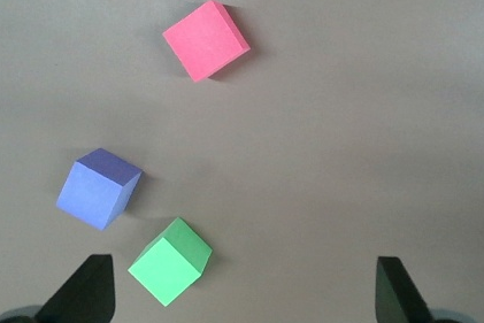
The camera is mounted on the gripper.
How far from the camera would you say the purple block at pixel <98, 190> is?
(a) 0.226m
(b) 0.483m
b
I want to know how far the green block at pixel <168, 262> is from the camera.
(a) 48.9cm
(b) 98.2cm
a
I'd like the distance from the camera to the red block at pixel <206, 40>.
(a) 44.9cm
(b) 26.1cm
a
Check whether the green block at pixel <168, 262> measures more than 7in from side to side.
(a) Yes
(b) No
b
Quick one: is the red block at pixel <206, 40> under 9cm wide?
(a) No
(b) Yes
b
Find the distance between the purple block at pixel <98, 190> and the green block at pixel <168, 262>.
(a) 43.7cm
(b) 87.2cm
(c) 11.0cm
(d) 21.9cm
c
